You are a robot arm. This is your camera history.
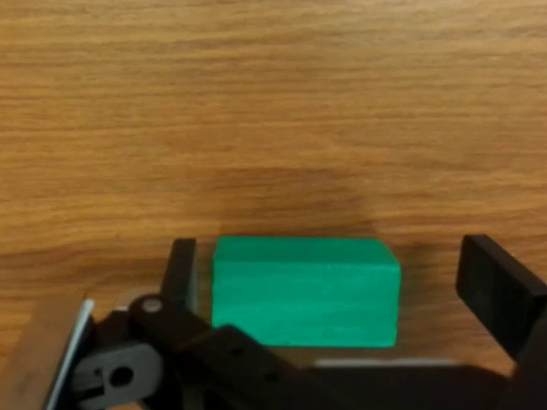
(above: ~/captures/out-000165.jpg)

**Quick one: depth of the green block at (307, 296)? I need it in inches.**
6

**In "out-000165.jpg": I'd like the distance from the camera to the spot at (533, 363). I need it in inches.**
4

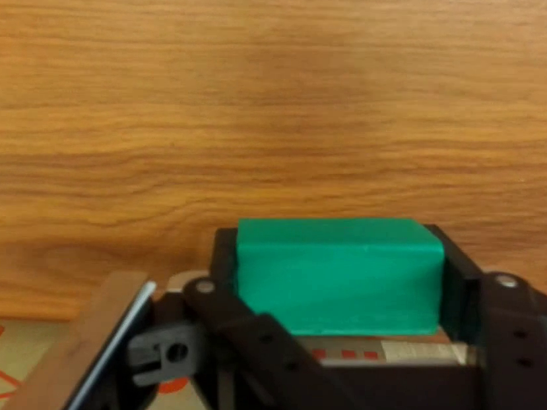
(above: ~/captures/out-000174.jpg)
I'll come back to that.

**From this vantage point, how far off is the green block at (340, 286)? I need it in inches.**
6

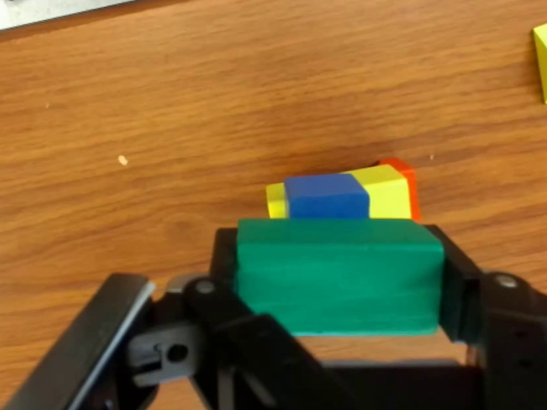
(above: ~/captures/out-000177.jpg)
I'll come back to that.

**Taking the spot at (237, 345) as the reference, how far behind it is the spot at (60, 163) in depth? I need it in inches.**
7

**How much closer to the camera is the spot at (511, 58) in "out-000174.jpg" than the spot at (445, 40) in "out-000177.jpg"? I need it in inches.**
2

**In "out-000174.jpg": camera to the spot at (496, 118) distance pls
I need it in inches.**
8

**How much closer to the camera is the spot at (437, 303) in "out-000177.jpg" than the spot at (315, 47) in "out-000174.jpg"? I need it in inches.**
2

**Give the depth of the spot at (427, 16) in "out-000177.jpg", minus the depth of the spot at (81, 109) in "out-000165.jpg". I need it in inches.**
3

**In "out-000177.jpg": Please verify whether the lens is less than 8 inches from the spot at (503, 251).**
no

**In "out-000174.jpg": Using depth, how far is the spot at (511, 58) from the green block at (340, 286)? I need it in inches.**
5

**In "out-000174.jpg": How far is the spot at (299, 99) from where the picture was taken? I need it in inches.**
8

